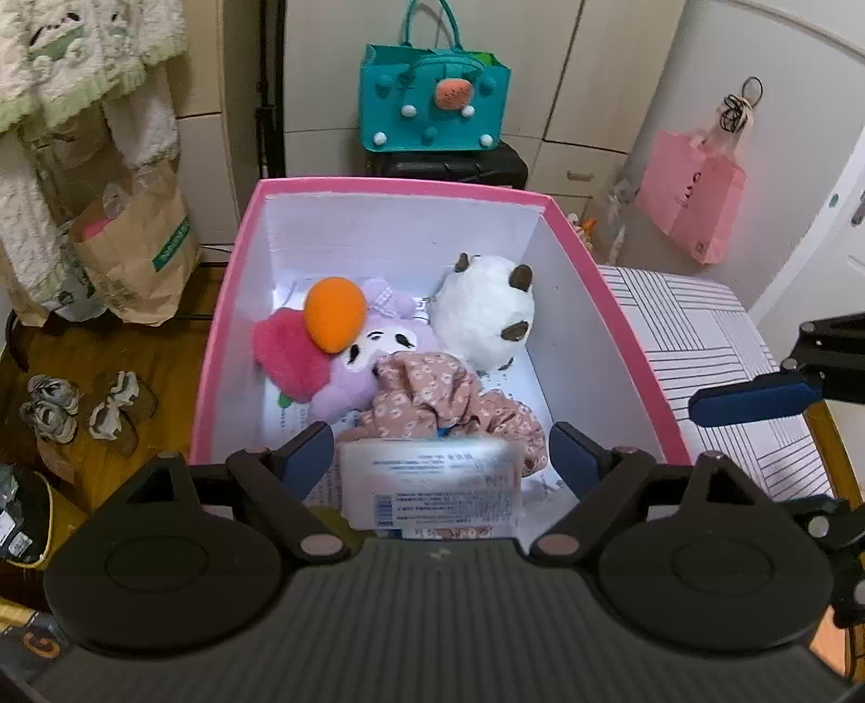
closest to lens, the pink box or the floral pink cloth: the pink box
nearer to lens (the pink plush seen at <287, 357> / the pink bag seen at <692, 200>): the pink plush
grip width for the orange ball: 4.1 centimetres
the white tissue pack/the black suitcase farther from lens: the black suitcase
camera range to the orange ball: 23.2 centimetres
